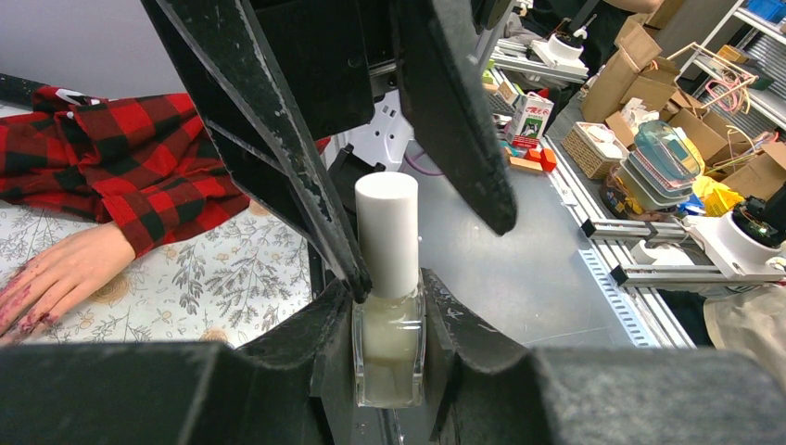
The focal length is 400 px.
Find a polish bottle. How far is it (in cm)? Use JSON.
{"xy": [388, 319], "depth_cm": 10.9}
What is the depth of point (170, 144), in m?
0.57
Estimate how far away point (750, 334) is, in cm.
75.0
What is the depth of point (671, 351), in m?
0.03
